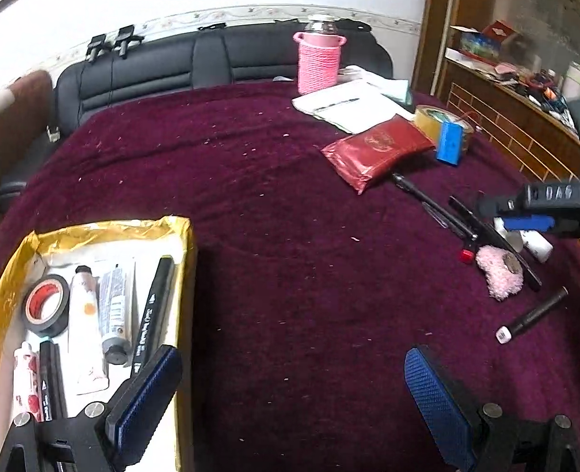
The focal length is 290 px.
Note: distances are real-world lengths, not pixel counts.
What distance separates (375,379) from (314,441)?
0.060 m

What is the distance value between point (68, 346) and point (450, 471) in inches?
11.55

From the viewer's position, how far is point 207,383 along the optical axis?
0.556ft

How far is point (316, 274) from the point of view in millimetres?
240

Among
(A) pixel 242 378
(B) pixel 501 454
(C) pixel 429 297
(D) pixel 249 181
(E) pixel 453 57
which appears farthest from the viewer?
(E) pixel 453 57

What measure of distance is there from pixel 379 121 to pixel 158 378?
0.500 meters

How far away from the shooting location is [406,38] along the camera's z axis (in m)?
1.421

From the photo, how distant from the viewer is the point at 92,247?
0.221 meters

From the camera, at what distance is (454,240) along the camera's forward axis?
27.8 cm

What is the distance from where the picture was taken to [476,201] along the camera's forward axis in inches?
13.07

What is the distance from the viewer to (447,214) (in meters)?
0.291

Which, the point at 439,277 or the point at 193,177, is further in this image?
the point at 193,177

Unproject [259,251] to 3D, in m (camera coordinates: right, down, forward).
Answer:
(-0.027, 0.013, 0.256)

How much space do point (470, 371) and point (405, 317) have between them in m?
0.071

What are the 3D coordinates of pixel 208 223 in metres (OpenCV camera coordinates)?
(-0.080, -0.013, 0.279)

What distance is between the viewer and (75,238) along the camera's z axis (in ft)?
0.700

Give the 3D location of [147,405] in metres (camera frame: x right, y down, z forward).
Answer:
(-0.046, 0.052, 0.073)

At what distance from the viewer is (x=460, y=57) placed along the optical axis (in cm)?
99.1

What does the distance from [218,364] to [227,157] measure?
27.3cm

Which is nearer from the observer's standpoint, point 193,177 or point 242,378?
point 242,378

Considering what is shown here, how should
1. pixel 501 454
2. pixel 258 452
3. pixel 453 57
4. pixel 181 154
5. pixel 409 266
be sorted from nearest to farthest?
1. pixel 501 454
2. pixel 258 452
3. pixel 409 266
4. pixel 181 154
5. pixel 453 57

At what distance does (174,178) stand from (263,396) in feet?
0.900
